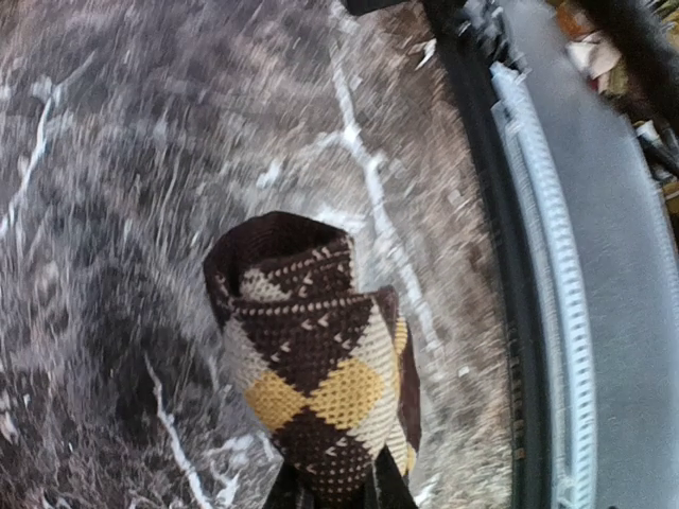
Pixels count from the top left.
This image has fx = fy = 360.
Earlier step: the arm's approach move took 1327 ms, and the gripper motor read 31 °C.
For this photo, is the rolled checked sock near (314, 372) or pixel (440, 22) closer to the camera? -> the rolled checked sock near (314, 372)
Hey, which is nearer the camera, pixel (145, 374) or pixel (546, 306)? -> pixel (145, 374)
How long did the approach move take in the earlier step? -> The approach move took 1327 ms.
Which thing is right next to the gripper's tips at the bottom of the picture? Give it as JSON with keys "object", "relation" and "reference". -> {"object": "rolled sock", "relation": "next to", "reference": "gripper tips"}
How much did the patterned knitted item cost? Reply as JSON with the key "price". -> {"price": "can't tell from the photo"}
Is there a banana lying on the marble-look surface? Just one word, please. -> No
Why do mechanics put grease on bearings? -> Grease reduces friction and wear between the moving parts and helps keep out dirt and moisture.
